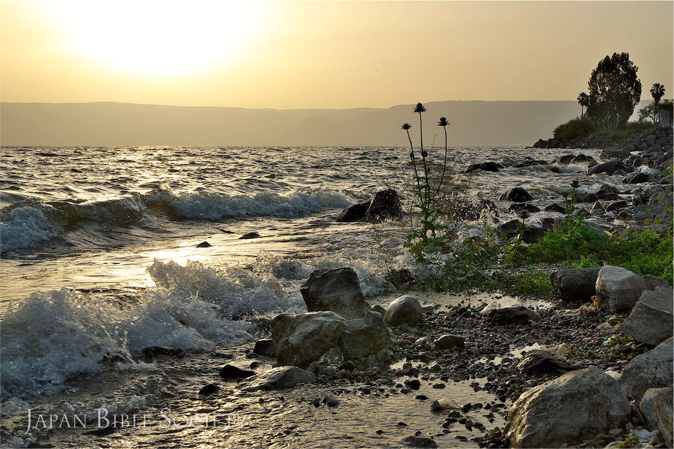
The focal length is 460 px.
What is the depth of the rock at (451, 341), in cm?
388.3
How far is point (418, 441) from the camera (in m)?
2.564
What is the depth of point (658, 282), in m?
3.928
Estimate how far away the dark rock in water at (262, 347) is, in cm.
413.3
